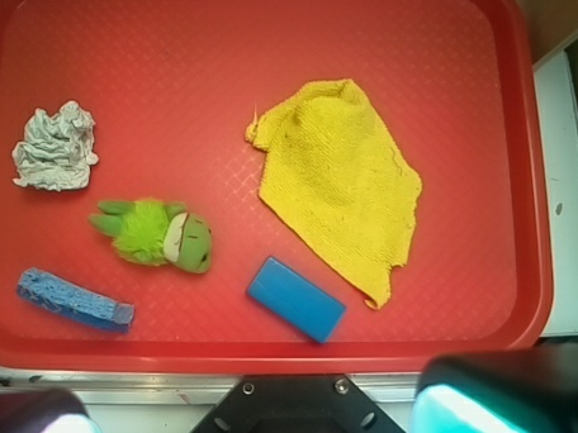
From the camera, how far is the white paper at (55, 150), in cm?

roughly 27.8 centimetres

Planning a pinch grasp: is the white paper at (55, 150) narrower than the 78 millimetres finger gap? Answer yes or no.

yes

